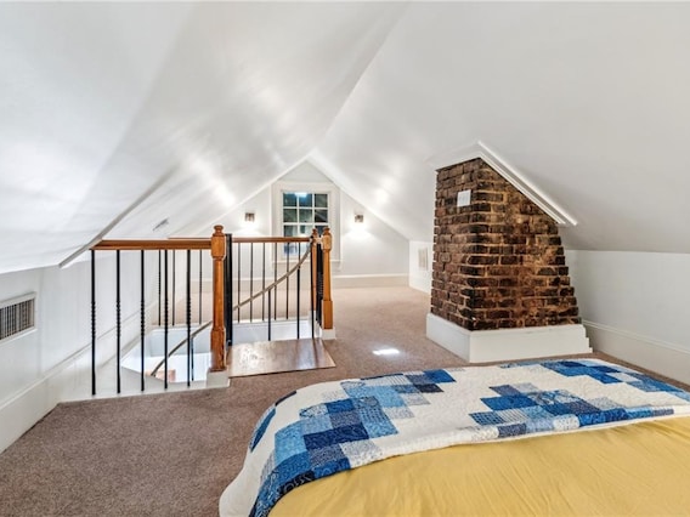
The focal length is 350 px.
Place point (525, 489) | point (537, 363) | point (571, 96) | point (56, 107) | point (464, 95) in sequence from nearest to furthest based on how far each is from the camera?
point (525, 489) → point (56, 107) → point (537, 363) → point (571, 96) → point (464, 95)

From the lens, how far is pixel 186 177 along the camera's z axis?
231cm

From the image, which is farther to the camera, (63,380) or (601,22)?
(63,380)

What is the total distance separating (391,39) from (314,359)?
7.77 feet

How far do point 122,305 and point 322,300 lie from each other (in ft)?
5.91

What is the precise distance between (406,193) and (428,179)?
79cm

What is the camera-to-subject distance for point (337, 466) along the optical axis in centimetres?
68

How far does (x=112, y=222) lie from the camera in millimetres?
1987

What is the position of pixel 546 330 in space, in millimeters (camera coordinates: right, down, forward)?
(1694, 608, 2912)

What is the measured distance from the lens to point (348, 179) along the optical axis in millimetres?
5687

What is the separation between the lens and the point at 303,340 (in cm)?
325

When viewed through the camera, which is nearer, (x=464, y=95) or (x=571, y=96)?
(x=571, y=96)

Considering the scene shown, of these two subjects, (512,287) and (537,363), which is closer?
(537,363)

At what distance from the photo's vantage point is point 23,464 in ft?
4.81

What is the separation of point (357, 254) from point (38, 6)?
20.0 ft

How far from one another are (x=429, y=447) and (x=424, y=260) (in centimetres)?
551

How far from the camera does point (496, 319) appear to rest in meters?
2.84

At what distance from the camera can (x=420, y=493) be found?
2.05 feet

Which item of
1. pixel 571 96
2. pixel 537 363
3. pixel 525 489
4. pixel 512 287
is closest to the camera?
pixel 525 489

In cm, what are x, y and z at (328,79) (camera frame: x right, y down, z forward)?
(-11, -119, 229)

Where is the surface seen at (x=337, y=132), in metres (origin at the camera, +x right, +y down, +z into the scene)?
(-0.10, -1.57, 4.31)

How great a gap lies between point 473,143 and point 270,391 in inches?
91.3

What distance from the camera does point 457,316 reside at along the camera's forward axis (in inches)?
117
